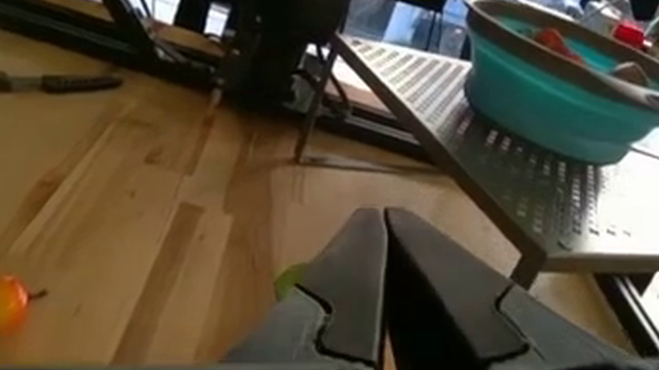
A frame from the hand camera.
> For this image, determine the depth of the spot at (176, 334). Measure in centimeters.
Looks like 39.4 centimeters.
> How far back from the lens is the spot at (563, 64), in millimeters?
Estimated at 410 millimeters.
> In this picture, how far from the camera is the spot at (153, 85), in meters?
The camera is 0.675 meters from the spot at (153, 85).
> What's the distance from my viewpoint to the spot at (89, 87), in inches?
Estimated at 24.1 inches.
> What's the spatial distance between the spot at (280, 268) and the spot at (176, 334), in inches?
Just about 4.3 inches.
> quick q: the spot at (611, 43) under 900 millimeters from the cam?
yes
